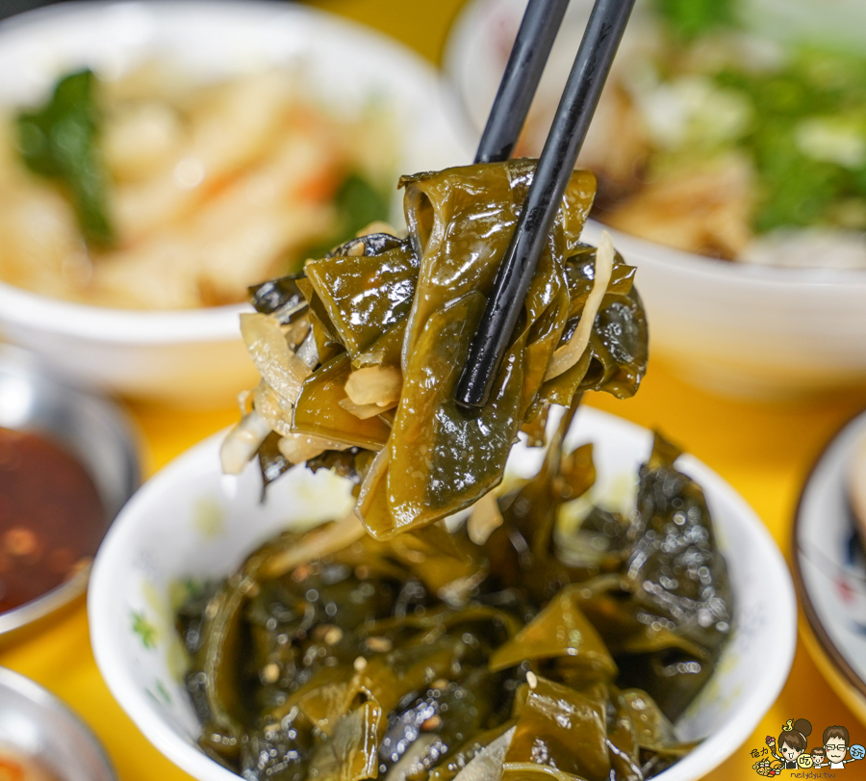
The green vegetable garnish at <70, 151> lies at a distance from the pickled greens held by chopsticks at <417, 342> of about 16.8 cm.
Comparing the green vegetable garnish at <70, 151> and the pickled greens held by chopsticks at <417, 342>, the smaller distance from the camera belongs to the pickled greens held by chopsticks.
